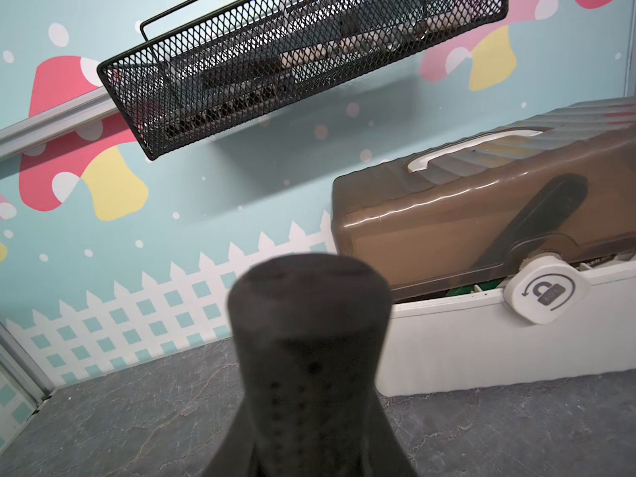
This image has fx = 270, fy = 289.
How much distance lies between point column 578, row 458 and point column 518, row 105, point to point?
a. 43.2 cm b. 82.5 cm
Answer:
a.
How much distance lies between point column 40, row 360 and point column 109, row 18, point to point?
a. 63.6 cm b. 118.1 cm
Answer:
a.
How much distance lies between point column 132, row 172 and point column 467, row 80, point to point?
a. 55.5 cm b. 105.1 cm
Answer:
a.
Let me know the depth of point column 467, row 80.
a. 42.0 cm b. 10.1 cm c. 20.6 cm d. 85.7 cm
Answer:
a.
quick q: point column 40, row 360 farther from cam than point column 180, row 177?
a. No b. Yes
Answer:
b.
